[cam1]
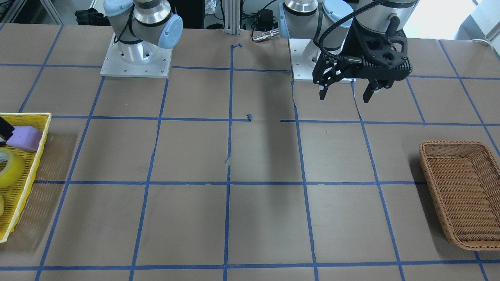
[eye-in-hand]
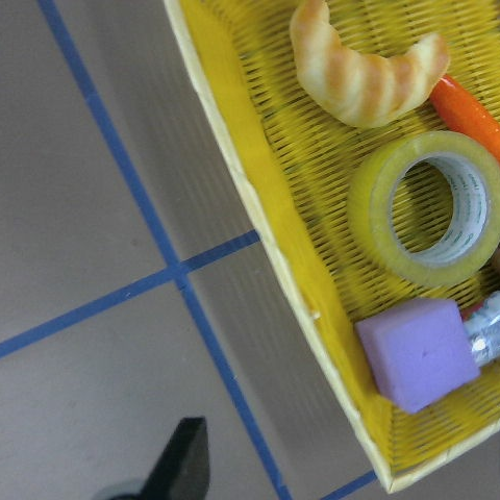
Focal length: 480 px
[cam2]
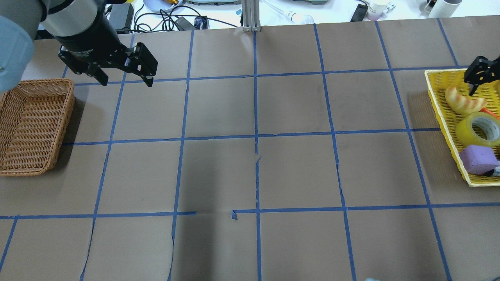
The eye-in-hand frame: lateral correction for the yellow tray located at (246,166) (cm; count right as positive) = -5.0
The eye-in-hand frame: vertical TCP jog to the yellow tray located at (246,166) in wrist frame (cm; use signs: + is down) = -9.4
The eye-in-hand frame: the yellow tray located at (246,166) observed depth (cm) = 25.9
